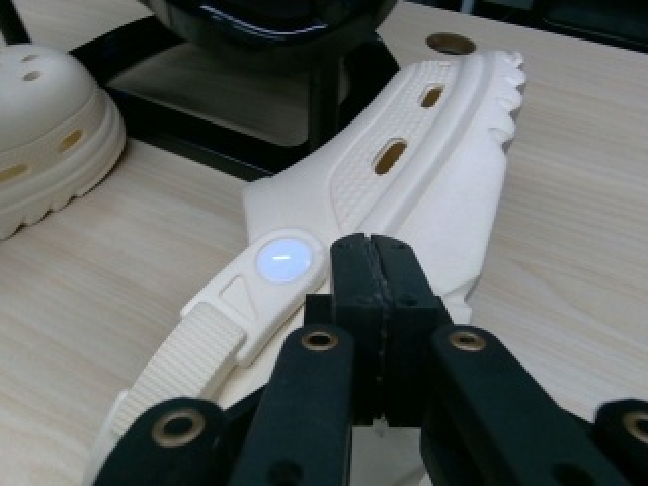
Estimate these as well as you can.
Q: please estimate depth for the tipped clog located at 408,173
A: 143 mm
Q: If I'm looking through this camera, how far away is pixel 207,96?
A: 351 mm
